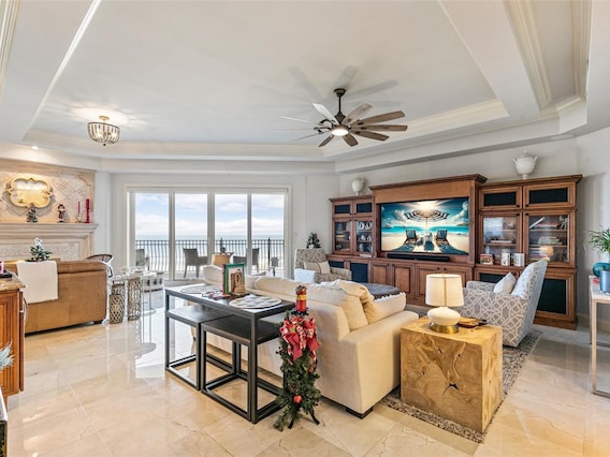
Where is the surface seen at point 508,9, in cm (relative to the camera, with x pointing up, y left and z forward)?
(158, -146, 223)

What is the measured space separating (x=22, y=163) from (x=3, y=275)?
456cm

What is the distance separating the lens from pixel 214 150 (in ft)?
21.3

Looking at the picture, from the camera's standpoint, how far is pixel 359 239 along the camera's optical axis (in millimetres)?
7019

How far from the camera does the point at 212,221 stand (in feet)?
25.5

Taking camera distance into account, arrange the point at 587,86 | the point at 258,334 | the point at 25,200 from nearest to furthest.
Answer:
the point at 258,334 → the point at 587,86 → the point at 25,200

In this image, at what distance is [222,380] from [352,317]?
139 centimetres

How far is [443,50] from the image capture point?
305cm

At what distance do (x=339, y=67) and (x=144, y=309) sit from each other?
493 cm

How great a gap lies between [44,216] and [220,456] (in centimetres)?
667

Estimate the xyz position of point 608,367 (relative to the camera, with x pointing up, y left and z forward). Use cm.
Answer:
(-137, -300, 304)

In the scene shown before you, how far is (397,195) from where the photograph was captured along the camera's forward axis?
604 centimetres

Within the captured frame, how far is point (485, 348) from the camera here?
6.97 feet

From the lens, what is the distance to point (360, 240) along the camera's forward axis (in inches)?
276

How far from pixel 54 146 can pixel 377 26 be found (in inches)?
239

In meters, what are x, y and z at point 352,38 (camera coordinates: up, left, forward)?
(1.71, -0.43, 2.83)

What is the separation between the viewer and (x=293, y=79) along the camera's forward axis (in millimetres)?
3644

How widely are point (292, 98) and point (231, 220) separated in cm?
436

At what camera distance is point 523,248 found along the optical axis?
15.5 feet

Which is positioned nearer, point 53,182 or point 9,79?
point 9,79

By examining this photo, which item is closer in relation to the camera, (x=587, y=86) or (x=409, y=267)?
(x=587, y=86)

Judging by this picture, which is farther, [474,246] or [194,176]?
[194,176]

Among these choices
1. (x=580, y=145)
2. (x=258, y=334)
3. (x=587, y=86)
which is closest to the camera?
(x=258, y=334)
